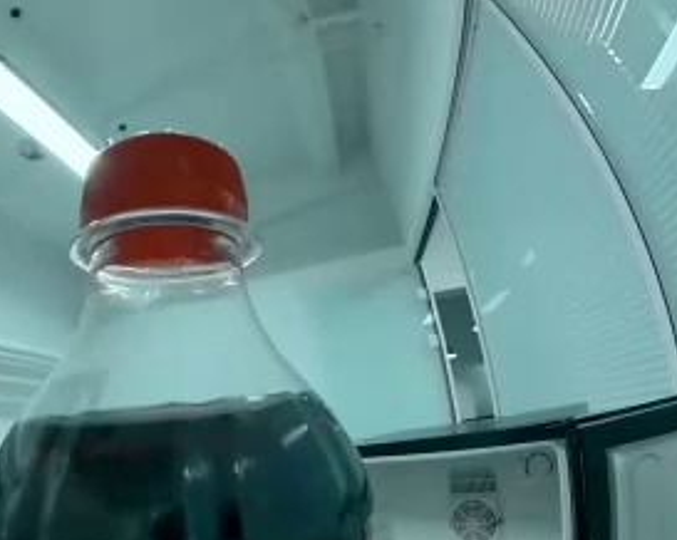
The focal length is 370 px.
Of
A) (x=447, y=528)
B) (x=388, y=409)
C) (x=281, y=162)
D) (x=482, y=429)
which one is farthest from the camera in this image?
(x=281, y=162)

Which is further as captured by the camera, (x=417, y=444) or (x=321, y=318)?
(x=321, y=318)

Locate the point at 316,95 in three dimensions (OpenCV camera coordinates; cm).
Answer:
(-9.8, -118.5, 258.5)

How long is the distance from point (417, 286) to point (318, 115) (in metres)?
1.432

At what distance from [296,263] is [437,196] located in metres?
1.291

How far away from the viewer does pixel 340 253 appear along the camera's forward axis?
310.4 centimetres

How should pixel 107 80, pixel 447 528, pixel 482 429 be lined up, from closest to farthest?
pixel 482 429, pixel 447 528, pixel 107 80

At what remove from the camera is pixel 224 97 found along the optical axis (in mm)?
2482

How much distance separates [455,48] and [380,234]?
73.60 inches

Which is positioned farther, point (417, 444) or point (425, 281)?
point (425, 281)

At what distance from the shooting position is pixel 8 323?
2096 mm

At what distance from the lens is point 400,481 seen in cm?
72.7

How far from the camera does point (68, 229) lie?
2.757 m

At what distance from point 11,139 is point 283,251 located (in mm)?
2211

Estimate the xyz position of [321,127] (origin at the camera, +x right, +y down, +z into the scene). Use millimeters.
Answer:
(-91, -1060, 2874)

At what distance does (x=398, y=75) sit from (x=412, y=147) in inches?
15.84

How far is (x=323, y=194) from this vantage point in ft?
10.949

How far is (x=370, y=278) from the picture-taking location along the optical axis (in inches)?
118.85

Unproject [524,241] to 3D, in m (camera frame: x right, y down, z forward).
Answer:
(0.626, -0.107, 1.329)

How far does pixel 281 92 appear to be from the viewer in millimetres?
2614

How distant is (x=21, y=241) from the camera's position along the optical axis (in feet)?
7.973

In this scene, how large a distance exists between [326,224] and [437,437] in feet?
9.112

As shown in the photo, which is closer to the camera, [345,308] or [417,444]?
[417,444]
